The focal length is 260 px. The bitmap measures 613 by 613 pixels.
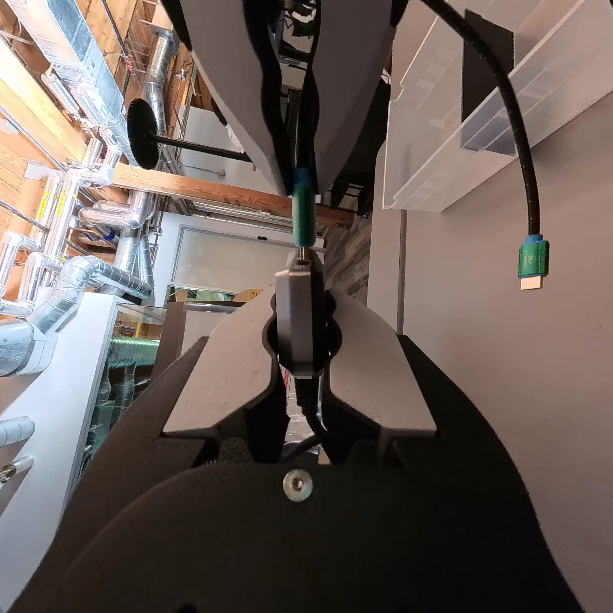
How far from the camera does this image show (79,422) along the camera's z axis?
7.563ft

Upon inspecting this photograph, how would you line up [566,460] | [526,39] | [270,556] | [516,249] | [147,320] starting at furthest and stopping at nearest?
[147,320] → [526,39] → [516,249] → [566,460] → [270,556]

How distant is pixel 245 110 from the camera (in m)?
0.09

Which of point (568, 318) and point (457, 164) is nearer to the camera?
point (568, 318)

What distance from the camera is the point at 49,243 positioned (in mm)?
2311

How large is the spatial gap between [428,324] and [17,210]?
3.13 m

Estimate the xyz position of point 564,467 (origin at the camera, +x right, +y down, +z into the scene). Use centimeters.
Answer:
(22.4, 13.9, 22.3)

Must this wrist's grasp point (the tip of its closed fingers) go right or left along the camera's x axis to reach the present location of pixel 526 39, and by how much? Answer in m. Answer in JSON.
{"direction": "right", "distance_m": 0.273}

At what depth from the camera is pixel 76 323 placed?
7.961ft

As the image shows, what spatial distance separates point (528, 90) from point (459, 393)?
30.6cm

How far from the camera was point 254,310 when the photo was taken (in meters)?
0.11

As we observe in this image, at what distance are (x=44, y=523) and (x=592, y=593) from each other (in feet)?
11.38

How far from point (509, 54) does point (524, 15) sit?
0.135ft

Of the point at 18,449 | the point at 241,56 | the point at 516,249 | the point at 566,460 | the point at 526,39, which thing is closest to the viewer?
the point at 241,56

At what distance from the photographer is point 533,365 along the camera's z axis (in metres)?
0.26

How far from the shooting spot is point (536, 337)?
26.0 centimetres

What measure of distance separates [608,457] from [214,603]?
11.86 inches

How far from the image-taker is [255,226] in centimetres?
477.8

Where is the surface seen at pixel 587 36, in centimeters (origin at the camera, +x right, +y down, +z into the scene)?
(20.4, -19.6, 18.7)

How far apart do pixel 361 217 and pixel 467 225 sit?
2.74 metres

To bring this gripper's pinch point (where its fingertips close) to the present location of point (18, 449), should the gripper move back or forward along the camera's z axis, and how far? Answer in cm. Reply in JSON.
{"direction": "forward", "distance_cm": 204.7}

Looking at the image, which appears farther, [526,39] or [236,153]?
[236,153]

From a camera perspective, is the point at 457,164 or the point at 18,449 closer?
the point at 457,164

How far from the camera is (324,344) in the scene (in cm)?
9.6

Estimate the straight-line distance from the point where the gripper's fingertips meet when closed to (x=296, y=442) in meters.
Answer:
0.40

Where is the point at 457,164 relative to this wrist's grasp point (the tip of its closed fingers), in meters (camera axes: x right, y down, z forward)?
(0.189, -0.169, 0.179)

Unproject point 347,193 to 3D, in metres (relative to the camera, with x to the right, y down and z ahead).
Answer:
(0.466, -1.272, 2.900)
